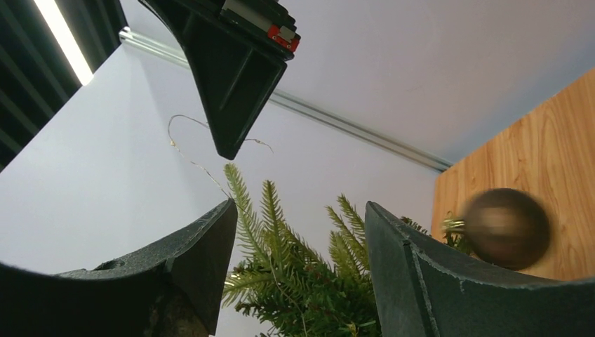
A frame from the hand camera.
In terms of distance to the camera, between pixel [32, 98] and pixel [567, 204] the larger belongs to pixel [32, 98].
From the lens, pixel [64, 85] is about 2080 mm away.
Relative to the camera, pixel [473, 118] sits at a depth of 706 mm.
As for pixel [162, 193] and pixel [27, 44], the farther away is pixel [27, 44].
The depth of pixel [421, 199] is 810 mm.
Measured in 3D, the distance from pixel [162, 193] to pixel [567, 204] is 724 mm.
